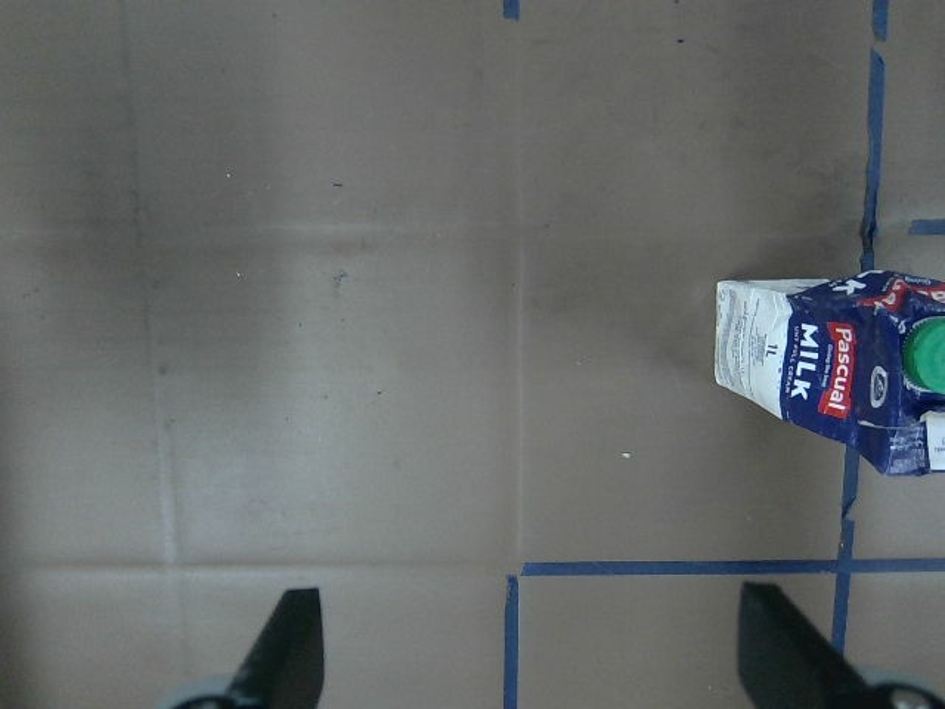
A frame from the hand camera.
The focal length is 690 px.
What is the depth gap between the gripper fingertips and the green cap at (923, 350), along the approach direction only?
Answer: About 4.8 in.
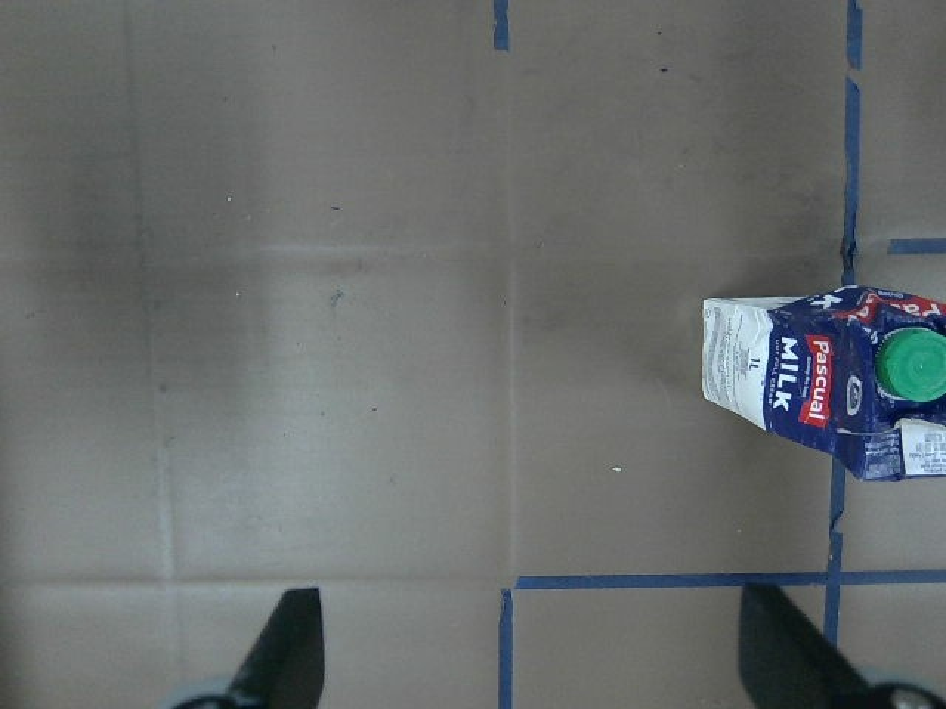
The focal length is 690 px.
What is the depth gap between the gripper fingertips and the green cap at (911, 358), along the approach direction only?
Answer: About 5.2 in.
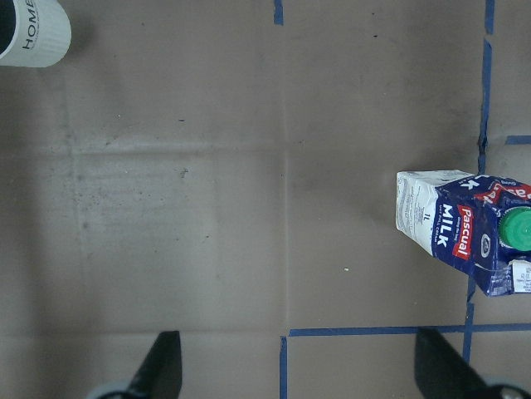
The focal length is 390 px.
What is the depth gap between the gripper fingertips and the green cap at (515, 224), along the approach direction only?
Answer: About 4.6 in.
